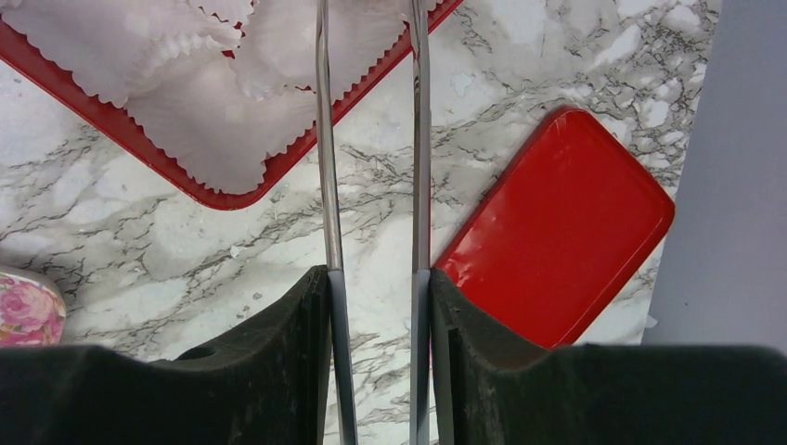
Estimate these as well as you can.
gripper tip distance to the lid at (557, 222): 22.4 centimetres.
